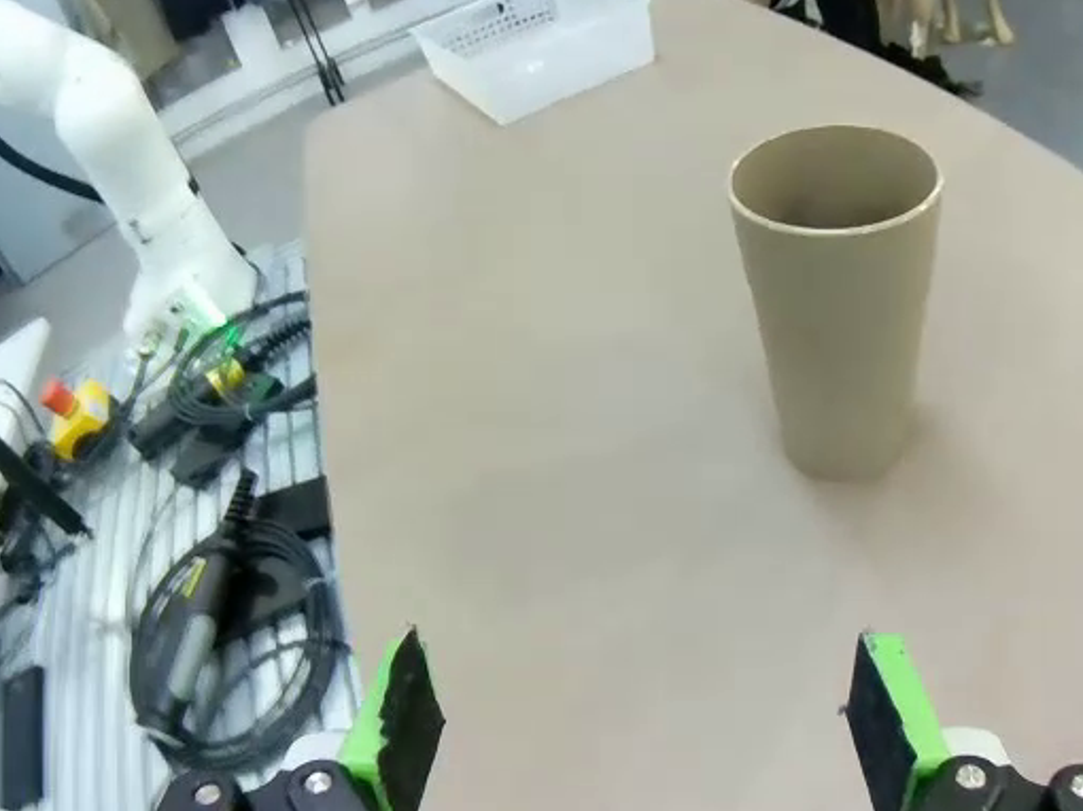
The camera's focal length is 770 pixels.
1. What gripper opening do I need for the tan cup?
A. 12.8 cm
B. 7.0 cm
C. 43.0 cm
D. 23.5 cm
B
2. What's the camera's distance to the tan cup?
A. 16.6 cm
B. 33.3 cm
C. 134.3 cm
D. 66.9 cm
B
